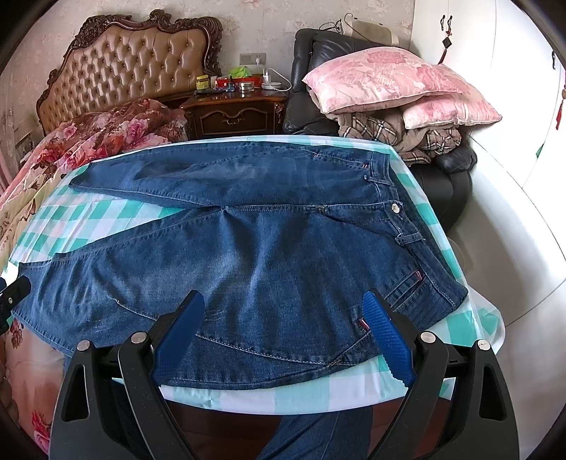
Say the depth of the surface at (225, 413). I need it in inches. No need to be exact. 6 in
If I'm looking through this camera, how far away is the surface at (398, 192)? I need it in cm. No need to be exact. 36 cm
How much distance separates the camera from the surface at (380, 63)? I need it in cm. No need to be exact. 57 cm
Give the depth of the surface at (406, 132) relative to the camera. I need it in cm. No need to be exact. 70 cm
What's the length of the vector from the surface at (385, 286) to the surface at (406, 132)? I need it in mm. 755 mm
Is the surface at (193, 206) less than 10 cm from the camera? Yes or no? no
